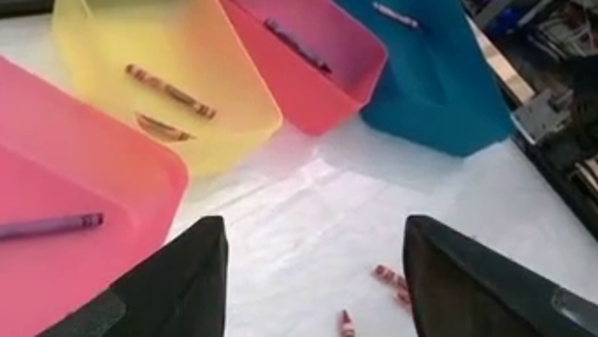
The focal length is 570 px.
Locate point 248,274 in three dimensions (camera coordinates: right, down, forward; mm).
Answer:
(-40, 82, 443)

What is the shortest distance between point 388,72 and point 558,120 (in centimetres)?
36.5

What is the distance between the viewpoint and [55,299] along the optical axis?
1.123 ft

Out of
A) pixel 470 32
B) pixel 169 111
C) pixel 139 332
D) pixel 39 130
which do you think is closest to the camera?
pixel 139 332

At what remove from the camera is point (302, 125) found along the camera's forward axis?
1.901 ft

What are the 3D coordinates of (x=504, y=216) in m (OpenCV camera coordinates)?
(0.254, 0.059, 0.726)

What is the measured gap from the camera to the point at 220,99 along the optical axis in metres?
0.50

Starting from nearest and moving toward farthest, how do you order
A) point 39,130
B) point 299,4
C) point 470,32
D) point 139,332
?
point 139,332 → point 39,130 → point 299,4 → point 470,32

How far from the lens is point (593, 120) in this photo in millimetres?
771

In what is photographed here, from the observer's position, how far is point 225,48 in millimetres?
495

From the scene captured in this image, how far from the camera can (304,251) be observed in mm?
491

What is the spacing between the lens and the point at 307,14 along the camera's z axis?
0.63 metres

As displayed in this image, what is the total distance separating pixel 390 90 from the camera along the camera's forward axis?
62.5cm

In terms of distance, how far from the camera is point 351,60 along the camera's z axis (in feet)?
2.09

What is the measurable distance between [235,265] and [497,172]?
1.545 feet

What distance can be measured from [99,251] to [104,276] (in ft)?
0.06

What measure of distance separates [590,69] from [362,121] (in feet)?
8.04

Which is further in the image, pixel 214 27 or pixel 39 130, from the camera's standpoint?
pixel 214 27

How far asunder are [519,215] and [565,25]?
2.74 m

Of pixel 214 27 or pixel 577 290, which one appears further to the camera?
pixel 577 290

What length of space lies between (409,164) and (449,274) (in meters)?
0.59

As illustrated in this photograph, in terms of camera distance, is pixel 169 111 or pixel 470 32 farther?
pixel 470 32

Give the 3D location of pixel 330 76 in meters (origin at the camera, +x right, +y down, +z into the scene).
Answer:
(0.034, -0.104, 0.638)
